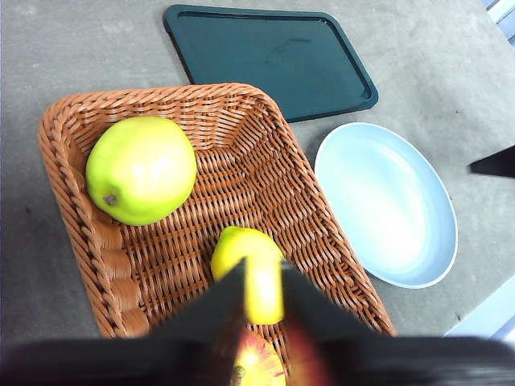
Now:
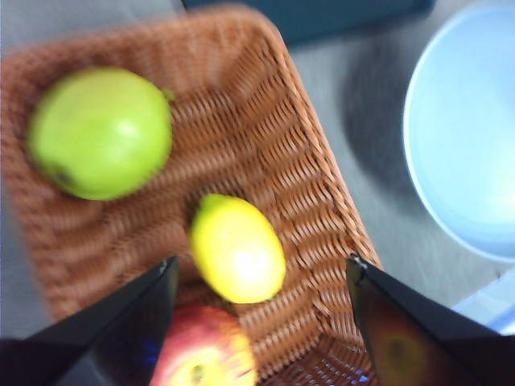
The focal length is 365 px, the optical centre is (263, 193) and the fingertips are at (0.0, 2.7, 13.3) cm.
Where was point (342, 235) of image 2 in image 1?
[339, 264]
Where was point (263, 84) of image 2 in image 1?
[263, 142]
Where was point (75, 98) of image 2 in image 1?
[127, 131]
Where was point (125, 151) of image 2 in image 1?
[167, 179]
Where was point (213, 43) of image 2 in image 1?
[224, 108]
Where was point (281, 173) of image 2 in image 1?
[280, 215]
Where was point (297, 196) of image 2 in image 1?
[295, 234]
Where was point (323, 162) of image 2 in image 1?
[319, 201]
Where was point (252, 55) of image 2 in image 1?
[253, 119]
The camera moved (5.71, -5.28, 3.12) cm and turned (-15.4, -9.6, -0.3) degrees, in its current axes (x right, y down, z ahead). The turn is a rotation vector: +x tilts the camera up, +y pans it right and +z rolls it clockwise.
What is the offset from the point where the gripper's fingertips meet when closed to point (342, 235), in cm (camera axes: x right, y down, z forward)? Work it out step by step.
Match in image 1: (339, 264)
Lens distortion: small
Corrected for the turn = (339, 264) rotated by (15.4, 9.6, 0.3) degrees = (404, 166)
Parallax in y = 166 - 235 = -69 px
Pixels from centre = 166 - 193 = -27 px
Depth = (focal length × move down - pixels from centre × move ahead) / parallax = (365 × (-5.28) - (-27) × 3.12) / (-69) = (-1927.2 - (-84.24)) / (-69) = -1842.96 / (-69) = 26.7 cm
Right of the camera = (x - centre x) × depth / focal length = (342 - 263) × 26.7 / 365 = 5.8 cm
Down from the camera = (y - centre y) × depth / focal length = (235 - 193) × 26.7 / 365 = 3.1 cm
From the fingertips = (right, down, depth) - fingertips = (5.8, 3.1, 26.7) - (0.0, 2.7, 13.3) = (5.8, 0.4, 13.4) cm
Between the fingers? no
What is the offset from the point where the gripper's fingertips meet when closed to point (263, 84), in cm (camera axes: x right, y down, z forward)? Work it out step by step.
Match in image 1: (263, 142)
Lens distortion: small
Corrected for the turn = (263, 142) rotated by (15.4, 9.6, 0.3) degrees = (328, 34)
Parallax in x = 328 - 263 = 65 px
Pixels from centre = 328 - 263 = 65 px
Depth = (focal length × move right - pixels from centre × move ahead) / parallax = (365 × 5.71 - 65 × 3.12) / 65 = (2084.15 - 202.8) / 65 = 1881.35 / 65 = 28.9 cm
Right of the camera = (x - centre x) × depth / focal length = (263 - 263) × 28.9 / 365 = 0.0 cm
Down from the camera = (y - centre y) × depth / focal length = (84 - 193) × 28.9 / 365 = -8.6 cm
From the fingertips = (right, down, depth) - fingertips = (0.0, -8.6, 28.9) - (0.0, 2.7, 13.3) = (0.0, -11.3, 15.6) cm
Between the fingers? no
